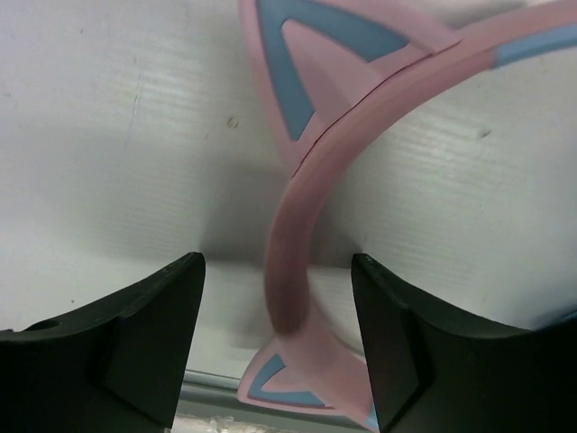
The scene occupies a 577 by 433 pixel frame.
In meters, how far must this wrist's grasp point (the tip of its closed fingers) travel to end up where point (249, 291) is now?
0.026

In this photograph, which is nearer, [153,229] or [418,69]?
[418,69]

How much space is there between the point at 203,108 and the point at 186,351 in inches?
3.37

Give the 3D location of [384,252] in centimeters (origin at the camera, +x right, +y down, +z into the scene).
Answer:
(3.9, 1.3, 14.7)

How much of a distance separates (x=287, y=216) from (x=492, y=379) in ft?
0.231

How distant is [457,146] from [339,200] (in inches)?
1.77

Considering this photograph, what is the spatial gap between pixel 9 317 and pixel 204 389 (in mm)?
113

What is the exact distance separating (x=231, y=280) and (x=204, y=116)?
0.245 feet

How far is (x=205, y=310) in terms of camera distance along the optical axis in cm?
17.3

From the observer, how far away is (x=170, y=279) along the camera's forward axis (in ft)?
0.369

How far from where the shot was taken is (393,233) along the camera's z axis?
0.141 meters

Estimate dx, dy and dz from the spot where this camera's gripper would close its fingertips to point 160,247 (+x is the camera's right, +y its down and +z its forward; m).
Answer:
(-0.051, -0.005, 0.004)

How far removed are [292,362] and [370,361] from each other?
0.039m

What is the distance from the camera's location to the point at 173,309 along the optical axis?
0.113m

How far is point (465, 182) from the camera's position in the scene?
0.127 metres

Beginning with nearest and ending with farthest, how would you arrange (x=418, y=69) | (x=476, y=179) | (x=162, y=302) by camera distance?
(x=418, y=69)
(x=162, y=302)
(x=476, y=179)

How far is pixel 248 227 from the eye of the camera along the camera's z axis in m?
0.144

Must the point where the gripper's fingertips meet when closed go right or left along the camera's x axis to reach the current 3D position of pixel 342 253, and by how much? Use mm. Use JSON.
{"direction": "right", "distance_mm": 27}

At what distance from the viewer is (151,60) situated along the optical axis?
0.112m

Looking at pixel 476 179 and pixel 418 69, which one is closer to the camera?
pixel 418 69

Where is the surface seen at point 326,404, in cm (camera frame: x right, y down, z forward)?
(1.6, 8.2, 15.6)

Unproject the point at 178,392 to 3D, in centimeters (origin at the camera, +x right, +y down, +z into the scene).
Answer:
(-3.8, 5.8, 11.8)

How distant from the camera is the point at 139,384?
0.288 feet

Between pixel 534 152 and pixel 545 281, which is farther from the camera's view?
pixel 545 281

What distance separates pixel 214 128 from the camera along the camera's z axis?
12.3cm

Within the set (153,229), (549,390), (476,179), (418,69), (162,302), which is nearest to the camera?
(549,390)

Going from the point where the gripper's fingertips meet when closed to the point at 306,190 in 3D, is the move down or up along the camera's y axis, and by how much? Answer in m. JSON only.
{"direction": "up", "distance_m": 0.025}
